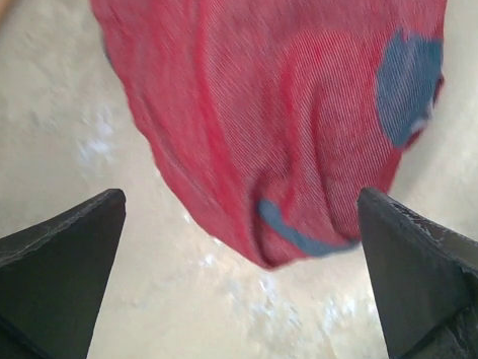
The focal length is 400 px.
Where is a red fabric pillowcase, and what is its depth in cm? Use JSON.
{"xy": [277, 87], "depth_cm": 25.2}
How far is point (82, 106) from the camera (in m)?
0.402
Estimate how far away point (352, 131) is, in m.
0.235
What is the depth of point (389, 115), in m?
0.226
